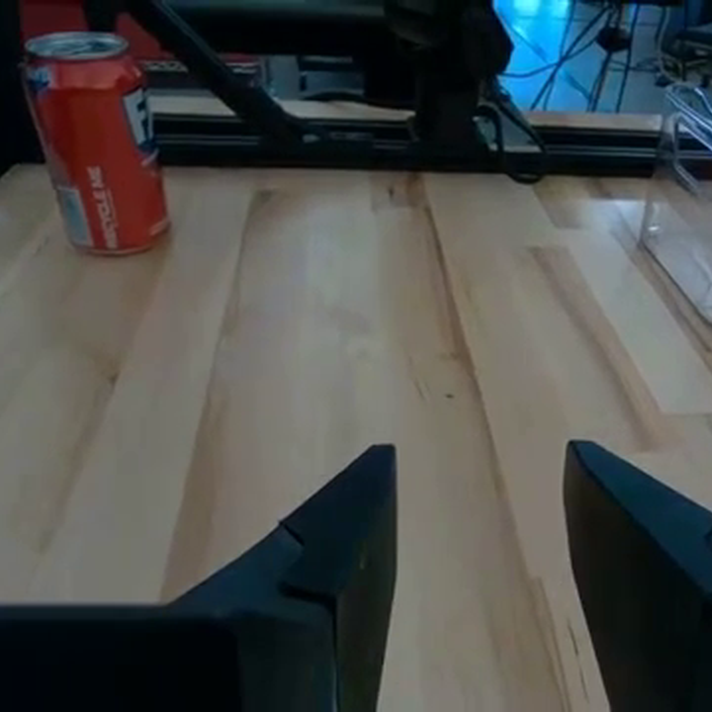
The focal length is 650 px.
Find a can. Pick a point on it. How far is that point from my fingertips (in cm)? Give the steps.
Where the fingertips would meet: at (469, 470), depth ~ 10.9 cm
Can: at (86, 80), depth ~ 35.2 cm
Ahead = object depth - fingertip depth = 35.2 - 10.9 = 24.3 cm
Right of the fingertips ~ -18.7 cm
Down from the fingertips ~ -17.3 cm
Distance = sqrt(ahead**2 + right**2 + down**2) = sqrt(24.3**2 + (-18.7)**2 + (-17.3)**2) = 35.2 cm
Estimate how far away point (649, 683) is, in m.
0.072
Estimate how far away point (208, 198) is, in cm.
49.8
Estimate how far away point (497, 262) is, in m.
0.447
